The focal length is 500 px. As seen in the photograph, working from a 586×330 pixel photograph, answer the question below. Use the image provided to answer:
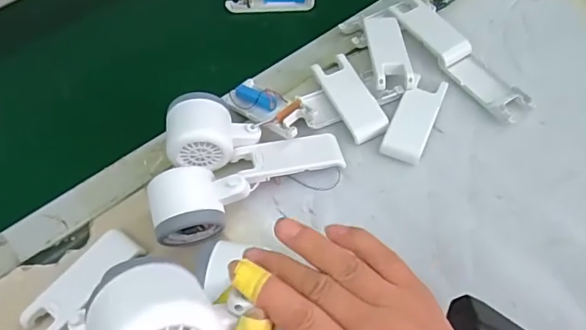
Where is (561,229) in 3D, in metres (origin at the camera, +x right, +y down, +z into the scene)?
(0.231, 0.056, 0.418)

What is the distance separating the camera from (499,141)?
0.465m

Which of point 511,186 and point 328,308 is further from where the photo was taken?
point 511,186

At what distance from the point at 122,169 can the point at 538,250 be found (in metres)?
0.385

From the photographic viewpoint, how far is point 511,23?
1.755 feet

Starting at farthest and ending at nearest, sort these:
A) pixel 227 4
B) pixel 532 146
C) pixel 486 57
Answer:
pixel 227 4 → pixel 486 57 → pixel 532 146

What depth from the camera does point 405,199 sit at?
17.86 inches

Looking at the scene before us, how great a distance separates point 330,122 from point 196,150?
13.5cm

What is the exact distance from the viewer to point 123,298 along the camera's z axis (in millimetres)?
240

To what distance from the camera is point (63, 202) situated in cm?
48.3

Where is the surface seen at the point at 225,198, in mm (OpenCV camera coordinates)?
(-56, 28, 423)

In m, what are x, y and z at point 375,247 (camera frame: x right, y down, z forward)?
(0.046, 0.046, 0.277)

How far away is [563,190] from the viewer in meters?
0.434

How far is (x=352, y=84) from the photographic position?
0.499m

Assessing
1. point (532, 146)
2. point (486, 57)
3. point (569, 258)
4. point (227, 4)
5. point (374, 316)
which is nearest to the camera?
point (374, 316)

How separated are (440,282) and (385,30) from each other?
0.268m

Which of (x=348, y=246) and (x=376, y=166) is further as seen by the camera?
(x=376, y=166)

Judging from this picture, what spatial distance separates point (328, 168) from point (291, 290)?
217 mm

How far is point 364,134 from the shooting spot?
1.564 feet

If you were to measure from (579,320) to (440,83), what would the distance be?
0.248 metres

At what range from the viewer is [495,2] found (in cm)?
55.1

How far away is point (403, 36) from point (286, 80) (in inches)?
5.26
